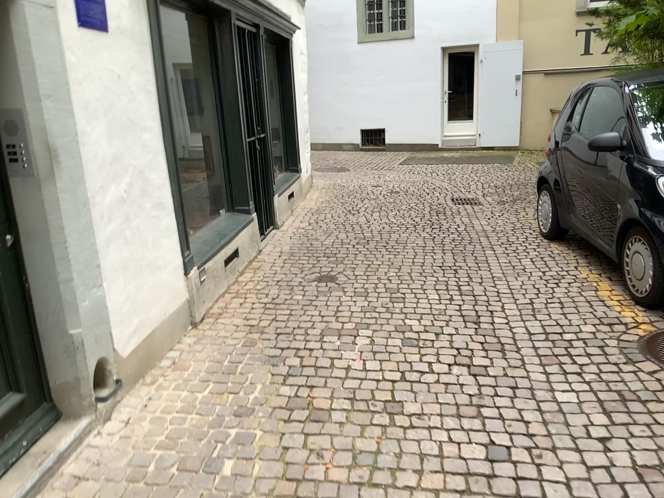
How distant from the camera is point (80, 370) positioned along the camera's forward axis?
2516mm

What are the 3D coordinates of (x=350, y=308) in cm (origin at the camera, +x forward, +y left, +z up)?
(402, -17, -43)

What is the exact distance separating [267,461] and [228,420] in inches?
15.5

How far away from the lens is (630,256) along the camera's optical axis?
3.84 metres

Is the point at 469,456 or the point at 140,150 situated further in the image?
the point at 140,150

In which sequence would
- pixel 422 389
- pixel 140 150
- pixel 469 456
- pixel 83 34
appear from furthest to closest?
pixel 140 150 > pixel 422 389 > pixel 83 34 > pixel 469 456

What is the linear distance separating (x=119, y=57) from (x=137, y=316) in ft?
4.49

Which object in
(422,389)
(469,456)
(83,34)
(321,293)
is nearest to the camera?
(469,456)

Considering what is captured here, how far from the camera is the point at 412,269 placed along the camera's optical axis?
4.86 metres

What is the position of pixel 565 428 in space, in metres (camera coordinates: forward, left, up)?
(2.51, -1.09, -0.81)

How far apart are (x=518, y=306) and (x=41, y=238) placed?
10.1 feet

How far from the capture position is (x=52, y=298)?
239cm

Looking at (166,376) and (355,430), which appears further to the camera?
(166,376)

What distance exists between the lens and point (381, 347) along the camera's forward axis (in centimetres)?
338

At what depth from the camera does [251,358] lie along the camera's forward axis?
3.29 m

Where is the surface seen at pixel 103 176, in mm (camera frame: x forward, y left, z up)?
(2699, 1091, 357)

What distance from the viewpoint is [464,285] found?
14.5ft

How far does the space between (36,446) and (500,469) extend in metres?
1.97

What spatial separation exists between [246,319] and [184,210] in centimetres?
87

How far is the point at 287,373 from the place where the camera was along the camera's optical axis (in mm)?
3096

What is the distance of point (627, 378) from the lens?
9.43 feet

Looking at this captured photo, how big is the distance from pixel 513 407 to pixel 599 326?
3.93 ft

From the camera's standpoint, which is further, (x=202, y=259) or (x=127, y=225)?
(x=202, y=259)
